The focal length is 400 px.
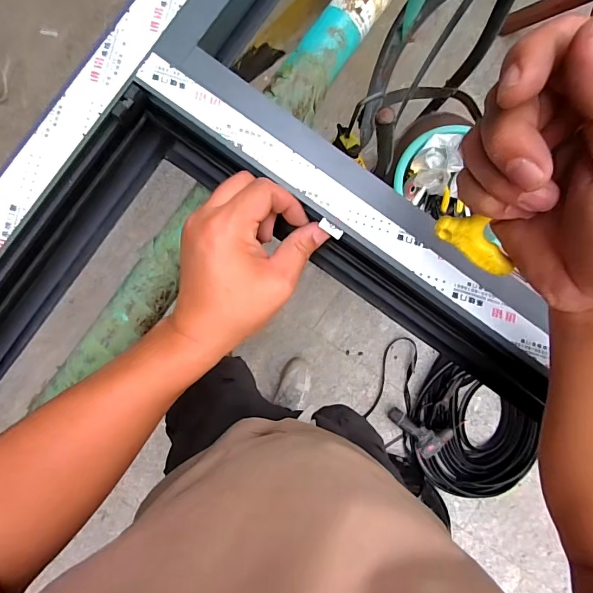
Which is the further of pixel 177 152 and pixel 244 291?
pixel 177 152

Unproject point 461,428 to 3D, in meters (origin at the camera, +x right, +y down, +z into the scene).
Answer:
(0.600, 0.481, 1.441)

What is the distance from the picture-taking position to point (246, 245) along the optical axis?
0.949ft

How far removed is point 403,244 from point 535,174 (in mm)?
142

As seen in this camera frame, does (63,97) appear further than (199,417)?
No

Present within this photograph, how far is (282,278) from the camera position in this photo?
30.5 centimetres

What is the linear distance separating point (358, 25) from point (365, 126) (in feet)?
0.807

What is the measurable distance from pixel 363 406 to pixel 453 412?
1.074 ft

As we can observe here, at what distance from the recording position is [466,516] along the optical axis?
1504 mm

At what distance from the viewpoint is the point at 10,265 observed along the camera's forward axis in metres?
0.312

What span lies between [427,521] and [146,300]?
0.317 meters

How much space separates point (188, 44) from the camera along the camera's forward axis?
12.09 inches

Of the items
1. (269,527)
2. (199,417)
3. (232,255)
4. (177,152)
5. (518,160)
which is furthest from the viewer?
(199,417)

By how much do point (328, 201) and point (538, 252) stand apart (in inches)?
5.96

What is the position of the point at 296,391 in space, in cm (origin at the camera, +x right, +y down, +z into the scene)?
(-0.1, 33.6, 140.4)

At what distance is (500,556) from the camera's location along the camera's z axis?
1511mm

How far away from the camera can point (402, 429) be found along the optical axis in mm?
1476

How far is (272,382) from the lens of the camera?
1474 mm

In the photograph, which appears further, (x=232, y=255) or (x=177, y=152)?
(x=177, y=152)

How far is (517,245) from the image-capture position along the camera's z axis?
0.228 m

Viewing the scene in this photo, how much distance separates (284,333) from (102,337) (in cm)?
111.6

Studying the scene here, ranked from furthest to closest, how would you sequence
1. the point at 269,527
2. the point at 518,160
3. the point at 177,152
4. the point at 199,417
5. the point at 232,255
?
the point at 199,417, the point at 177,152, the point at 232,255, the point at 269,527, the point at 518,160

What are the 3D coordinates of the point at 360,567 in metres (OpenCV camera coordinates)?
(0.043, 0.182, 0.265)
